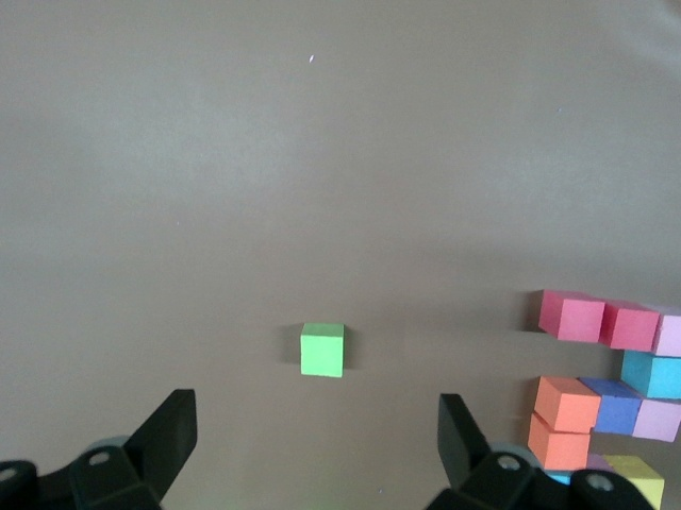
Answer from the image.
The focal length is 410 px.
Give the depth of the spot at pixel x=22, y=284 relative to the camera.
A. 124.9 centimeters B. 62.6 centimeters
B.
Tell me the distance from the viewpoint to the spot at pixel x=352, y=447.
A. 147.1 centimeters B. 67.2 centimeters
B.
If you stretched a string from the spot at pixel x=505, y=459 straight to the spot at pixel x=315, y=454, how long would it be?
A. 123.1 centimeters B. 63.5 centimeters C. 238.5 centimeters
B.
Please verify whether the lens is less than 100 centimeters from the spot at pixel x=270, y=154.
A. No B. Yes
B.
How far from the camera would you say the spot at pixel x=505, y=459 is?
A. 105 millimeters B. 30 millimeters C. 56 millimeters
A.
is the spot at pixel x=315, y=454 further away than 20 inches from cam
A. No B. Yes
B.
